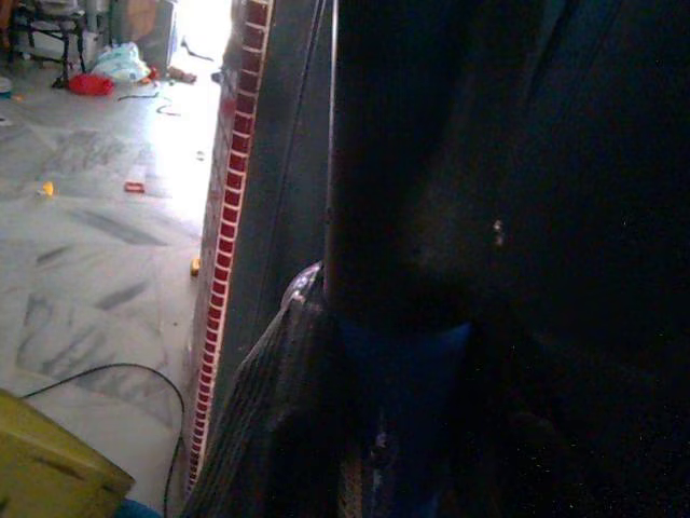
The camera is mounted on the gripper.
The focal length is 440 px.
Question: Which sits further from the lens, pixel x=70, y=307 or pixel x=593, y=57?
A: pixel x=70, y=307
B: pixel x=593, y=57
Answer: A

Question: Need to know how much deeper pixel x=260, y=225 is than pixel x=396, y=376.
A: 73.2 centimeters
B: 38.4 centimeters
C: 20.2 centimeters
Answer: B

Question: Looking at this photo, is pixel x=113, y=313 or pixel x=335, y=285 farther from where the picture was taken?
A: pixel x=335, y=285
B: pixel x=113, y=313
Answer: B

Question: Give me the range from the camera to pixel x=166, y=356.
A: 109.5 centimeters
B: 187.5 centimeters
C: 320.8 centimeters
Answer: A

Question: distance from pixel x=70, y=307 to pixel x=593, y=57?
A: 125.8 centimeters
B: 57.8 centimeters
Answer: A

